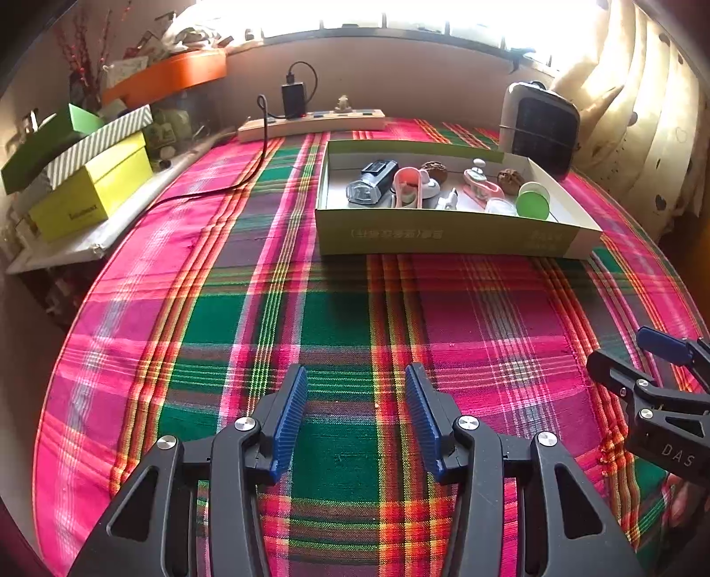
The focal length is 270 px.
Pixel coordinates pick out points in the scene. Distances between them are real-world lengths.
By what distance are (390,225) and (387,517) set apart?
156 millimetres

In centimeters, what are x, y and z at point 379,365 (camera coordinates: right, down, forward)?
(1.2, 3.2, 13.2)

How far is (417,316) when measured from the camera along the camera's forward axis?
15.1 centimetres

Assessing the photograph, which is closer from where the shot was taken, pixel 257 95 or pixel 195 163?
pixel 195 163

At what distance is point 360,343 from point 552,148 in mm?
365

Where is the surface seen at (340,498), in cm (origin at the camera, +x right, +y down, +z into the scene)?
(-0.6, 8.1, 9.2)

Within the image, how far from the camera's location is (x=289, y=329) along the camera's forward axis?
0.481 feet

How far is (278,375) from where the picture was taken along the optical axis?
129 mm

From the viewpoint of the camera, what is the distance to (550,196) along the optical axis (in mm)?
224

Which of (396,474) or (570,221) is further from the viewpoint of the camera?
(570,221)

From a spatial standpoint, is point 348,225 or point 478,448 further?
point 348,225

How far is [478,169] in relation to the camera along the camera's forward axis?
0.770 ft

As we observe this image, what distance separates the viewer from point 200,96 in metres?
0.388

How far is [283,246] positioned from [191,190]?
190 mm

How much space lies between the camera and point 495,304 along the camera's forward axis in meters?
0.155

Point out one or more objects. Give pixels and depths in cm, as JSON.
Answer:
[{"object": "power strip", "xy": [311, 124], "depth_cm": 38.4}, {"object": "green-and-white spool", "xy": [533, 202], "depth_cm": 19.6}, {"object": "grey heater", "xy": [539, 127], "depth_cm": 24.0}, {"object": "shallow green-and-white cardboard box", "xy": [448, 233], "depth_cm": 16.7}, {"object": "bike light", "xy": [371, 184], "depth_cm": 20.5}]

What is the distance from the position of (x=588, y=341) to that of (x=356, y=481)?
6.62 inches

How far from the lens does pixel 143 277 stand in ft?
0.586
